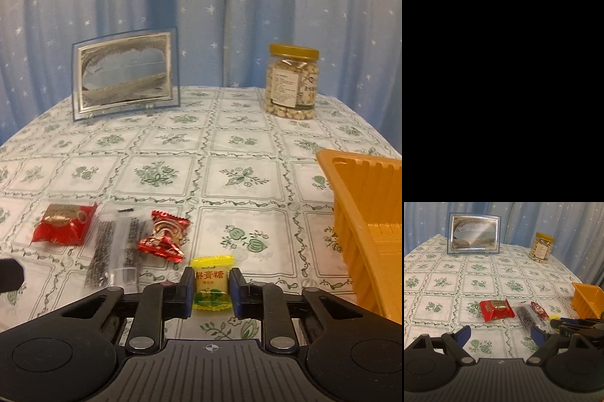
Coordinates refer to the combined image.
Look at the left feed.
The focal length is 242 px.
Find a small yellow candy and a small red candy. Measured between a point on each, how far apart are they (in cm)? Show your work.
Small yellow candy: pixel (212, 283), depth ≈ 13.7 cm
Small red candy: pixel (164, 236), depth ≈ 18.1 cm
Difference in the image plane ≈ 4.3 cm
Depth difference = 18.1 - 13.7 = 4.4 cm
Total distance = √(difference in the image plane² + depth difference²) = √(4.3² + 4.4²) = 6.2 cm
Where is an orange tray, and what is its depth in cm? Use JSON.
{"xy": [382, 218], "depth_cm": 20.3}
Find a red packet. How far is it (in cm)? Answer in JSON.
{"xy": [62, 223], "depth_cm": 18.3}
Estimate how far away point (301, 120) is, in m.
0.40
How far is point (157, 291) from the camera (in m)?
0.09
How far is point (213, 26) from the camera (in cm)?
48.6
